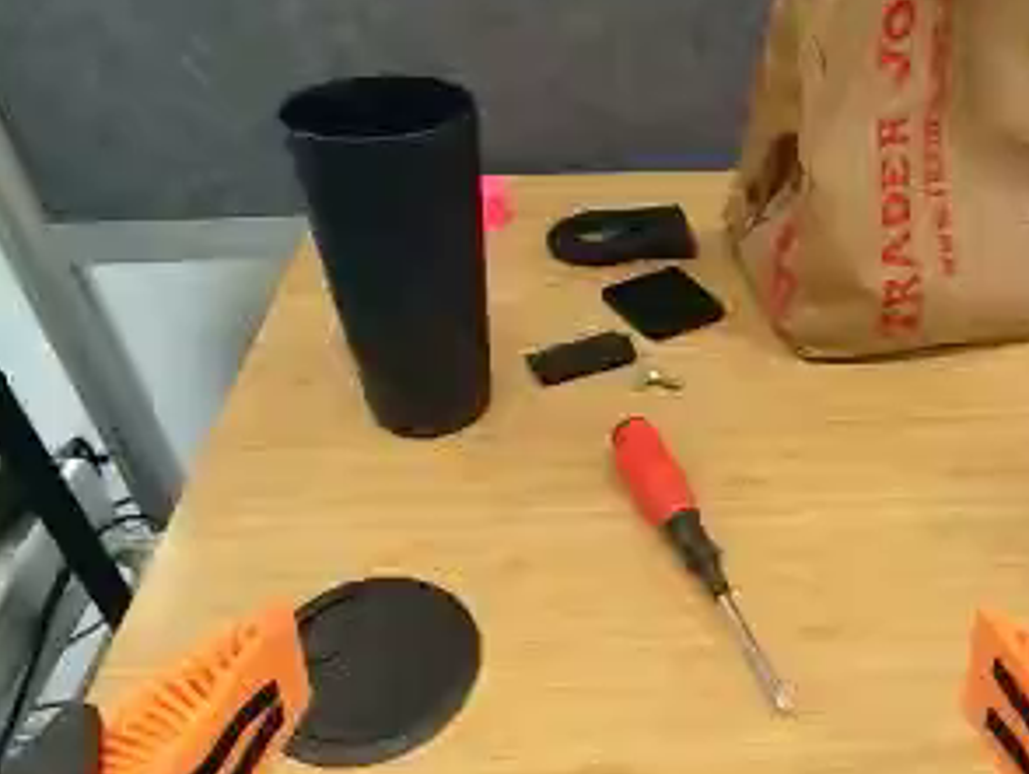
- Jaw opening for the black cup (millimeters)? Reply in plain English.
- It's about 76 mm across.
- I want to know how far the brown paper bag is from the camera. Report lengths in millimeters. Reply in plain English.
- Looks like 440 mm.
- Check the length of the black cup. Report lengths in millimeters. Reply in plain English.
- My estimate is 184 mm.
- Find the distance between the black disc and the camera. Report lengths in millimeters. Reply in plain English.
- About 348 mm from the camera.
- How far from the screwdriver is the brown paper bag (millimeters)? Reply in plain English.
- Around 290 mm, point to point.
